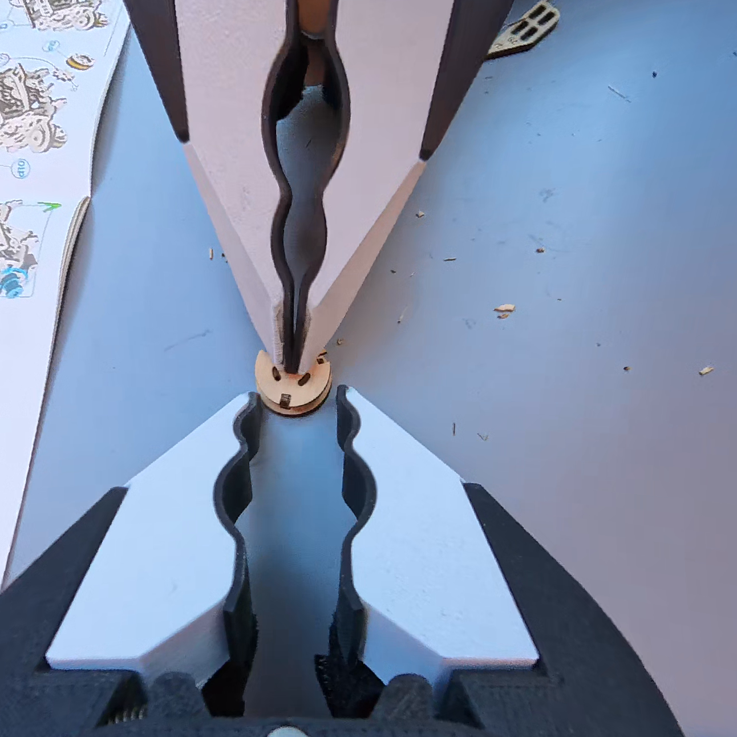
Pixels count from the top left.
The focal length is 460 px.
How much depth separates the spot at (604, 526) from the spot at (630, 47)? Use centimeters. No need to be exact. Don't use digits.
nine centimetres
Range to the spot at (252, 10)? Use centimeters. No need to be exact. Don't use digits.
eleven centimetres
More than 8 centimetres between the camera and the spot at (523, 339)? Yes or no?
yes
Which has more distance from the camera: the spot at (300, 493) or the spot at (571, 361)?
the spot at (571, 361)
